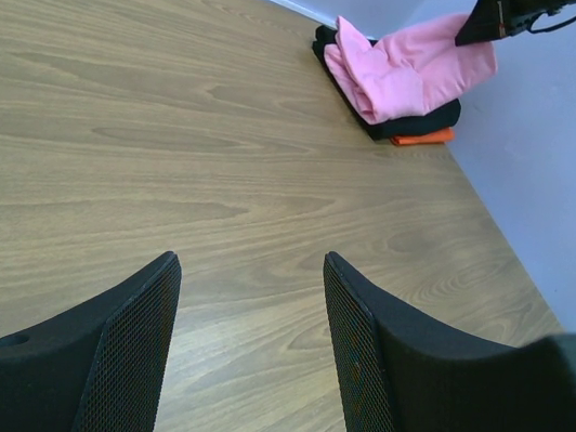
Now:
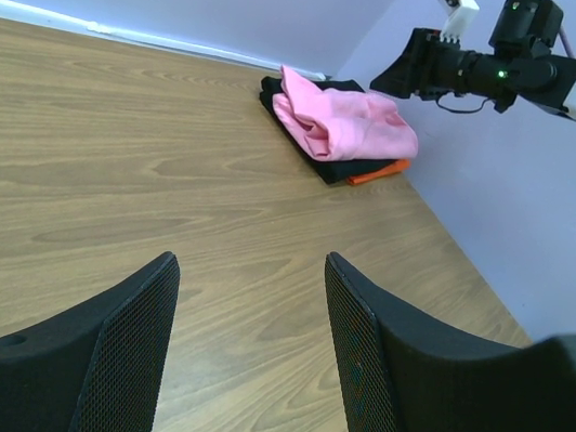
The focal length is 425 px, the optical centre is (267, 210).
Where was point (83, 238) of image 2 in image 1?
[139, 140]
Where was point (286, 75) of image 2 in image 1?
[341, 26]
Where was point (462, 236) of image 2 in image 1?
[500, 214]
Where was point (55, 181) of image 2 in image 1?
[115, 83]
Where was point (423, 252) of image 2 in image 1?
[461, 222]
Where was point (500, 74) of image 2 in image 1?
moved
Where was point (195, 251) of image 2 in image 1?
[244, 174]
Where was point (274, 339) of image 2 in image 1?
[314, 269]
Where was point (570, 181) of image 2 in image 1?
out of view
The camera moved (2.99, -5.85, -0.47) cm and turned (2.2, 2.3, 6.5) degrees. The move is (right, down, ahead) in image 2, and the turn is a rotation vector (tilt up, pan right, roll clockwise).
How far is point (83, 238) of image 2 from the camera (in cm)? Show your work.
Same point in image 1: (139, 140)
Lens distortion: small
With the camera's turn undone = (139, 140) rotated by (-2.2, -2.3, -6.5) degrees = (115, 172)
Disparity in y = 172 - 238 = -66 px
Pixels from centre = 172 - 210 = -38 px
Depth = (focal length * move down - pixels from centre * move ahead) / disparity = (425 * (-5.85) - (-38) * (-0.47)) / (-66) = (-2486.25 - 17.86) / (-66) = -2504.11 / (-66) = 37.9 cm
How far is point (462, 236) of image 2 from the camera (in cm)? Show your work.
Same point in image 1: (500, 214)
Lens distortion: small
With the camera's turn undone = (500, 214) rotated by (-2.2, -2.3, -6.5) degrees = (478, 205)
Disparity in y = 205 - 236 = -31 px
Pixels from centre = 205 - 210 = -5 px
Depth = (focal length * move down - pixels from centre * move ahead) / disparity = (425 * (-5.85) - (-5) * (-0.47)) / (-31) = (-2486.25 - 2.35) / (-31) = -2488.6 / (-31) = 80.3 cm
